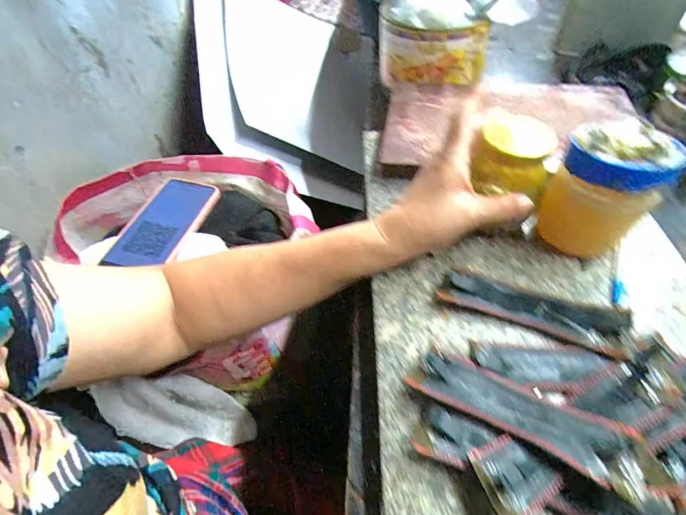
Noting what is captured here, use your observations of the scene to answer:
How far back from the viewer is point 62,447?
0.205 meters

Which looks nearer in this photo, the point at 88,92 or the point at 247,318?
the point at 247,318

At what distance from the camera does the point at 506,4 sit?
46.4cm

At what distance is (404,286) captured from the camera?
12.76 inches

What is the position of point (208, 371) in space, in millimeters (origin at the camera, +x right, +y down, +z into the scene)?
(-161, 137, 441)

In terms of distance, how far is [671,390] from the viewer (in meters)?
0.236

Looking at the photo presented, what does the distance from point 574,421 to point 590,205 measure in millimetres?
162

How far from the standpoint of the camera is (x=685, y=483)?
8.69 inches

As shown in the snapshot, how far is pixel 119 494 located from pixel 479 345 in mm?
255

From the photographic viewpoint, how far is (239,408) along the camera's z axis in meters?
0.521

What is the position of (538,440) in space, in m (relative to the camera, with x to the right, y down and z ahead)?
(0.119, 0.111, 0.223)

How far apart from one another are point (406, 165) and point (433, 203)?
0.406ft

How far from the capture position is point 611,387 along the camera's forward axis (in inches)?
9.62

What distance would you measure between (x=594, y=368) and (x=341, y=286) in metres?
0.197

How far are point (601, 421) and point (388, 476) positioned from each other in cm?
13.5

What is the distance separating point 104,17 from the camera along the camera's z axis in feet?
2.215

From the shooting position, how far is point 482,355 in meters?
0.263

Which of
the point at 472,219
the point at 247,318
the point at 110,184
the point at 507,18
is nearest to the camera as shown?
the point at 472,219

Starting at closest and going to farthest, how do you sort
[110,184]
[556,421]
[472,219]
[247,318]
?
[556,421] < [472,219] < [247,318] < [110,184]

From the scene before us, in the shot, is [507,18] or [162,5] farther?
[162,5]

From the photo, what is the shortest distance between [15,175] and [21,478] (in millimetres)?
497

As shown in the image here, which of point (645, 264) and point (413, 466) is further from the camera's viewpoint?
point (645, 264)

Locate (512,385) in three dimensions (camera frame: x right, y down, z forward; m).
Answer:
(0.117, 0.088, 0.254)
